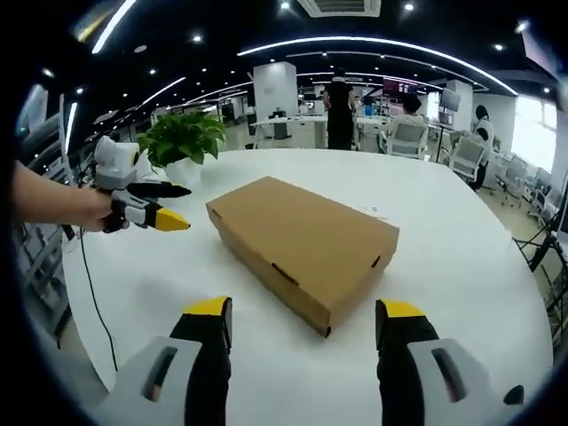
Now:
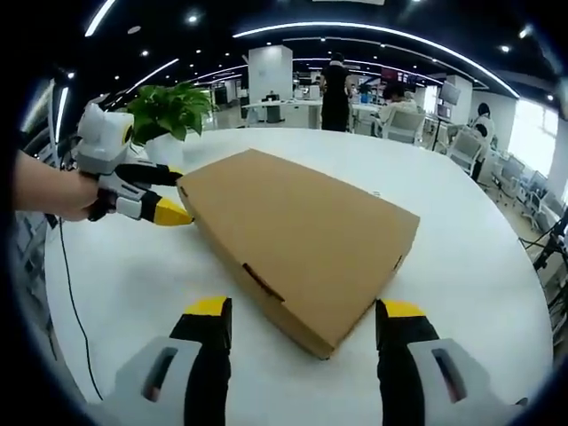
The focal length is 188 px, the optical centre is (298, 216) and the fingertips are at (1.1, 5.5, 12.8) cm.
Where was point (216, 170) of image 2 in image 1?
[241, 196]
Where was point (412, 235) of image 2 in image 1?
[393, 242]
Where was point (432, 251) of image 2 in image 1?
[426, 255]
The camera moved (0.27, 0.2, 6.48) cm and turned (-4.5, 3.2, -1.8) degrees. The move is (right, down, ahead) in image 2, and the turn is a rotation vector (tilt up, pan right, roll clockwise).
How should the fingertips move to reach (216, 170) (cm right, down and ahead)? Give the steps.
Match in image 1: (241, 196)
Lens distortion: too large to triangulate
Depth: about 24.5 cm
Right of the camera: about -11.8 cm
Down from the camera: about -6.6 cm
From the fingertips = (right, down, depth) - fingertips = (-11.8, -6.6, 24.5) - (1.1, 5.5, 12.8) = (-12.9, -12.1, 11.7) cm
Between the fingers? no
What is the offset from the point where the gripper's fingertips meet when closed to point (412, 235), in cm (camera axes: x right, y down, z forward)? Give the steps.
Match in image 1: (393, 242)
Lens distortion: too large to triangulate
Depth: about 13.5 cm
Right of the camera: about 9.5 cm
Down from the camera: about 1.6 cm
From the fingertips = (right, down, depth) - fingertips = (9.5, 1.6, 13.5) - (1.1, 5.5, 12.8) = (8.4, -3.9, 0.7) cm
Between the fingers? no
